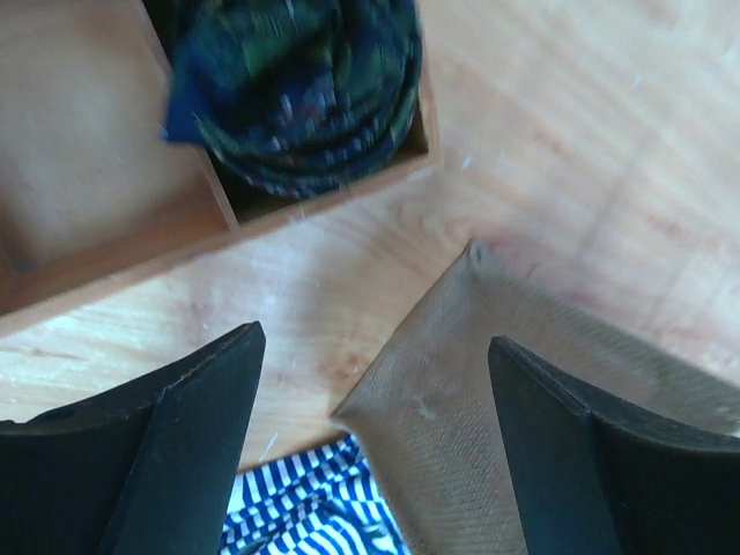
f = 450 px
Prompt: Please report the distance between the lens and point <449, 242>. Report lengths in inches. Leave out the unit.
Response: 10.4

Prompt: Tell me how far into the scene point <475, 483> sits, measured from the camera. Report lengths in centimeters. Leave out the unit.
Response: 19.0

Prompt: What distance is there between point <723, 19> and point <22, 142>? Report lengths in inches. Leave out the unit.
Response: 15.1

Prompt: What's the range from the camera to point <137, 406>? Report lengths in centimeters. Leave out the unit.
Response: 7.8

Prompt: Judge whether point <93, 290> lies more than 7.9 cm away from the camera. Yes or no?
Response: Yes

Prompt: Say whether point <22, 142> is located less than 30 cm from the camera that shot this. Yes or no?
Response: Yes

